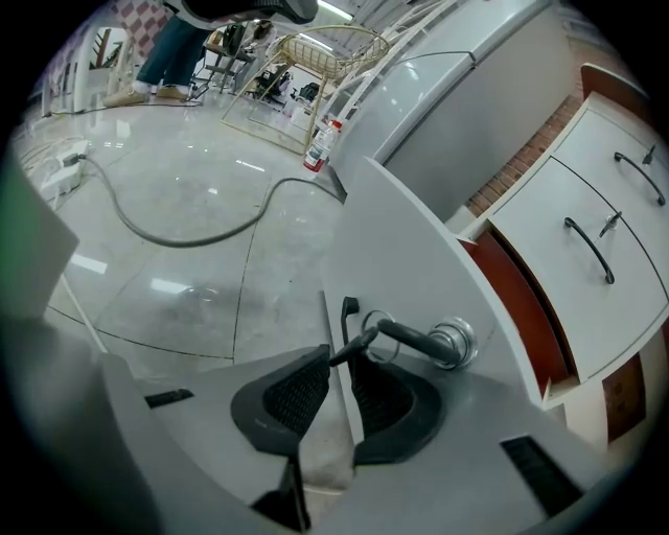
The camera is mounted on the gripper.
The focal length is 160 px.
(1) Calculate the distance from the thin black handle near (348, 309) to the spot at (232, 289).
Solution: About 14.9 cm
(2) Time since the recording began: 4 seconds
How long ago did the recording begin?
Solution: It began 4 seconds ago.
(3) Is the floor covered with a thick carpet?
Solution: No, the floor is hard and shiny.
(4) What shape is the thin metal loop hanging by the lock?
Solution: It is a round ring.
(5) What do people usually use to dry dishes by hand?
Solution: A dish towel
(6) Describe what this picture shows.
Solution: A gripper with black fingertips is close to a white panel with a key and ring in its lock, in a room with a shiny floor, white drawers and a person standing in the background.
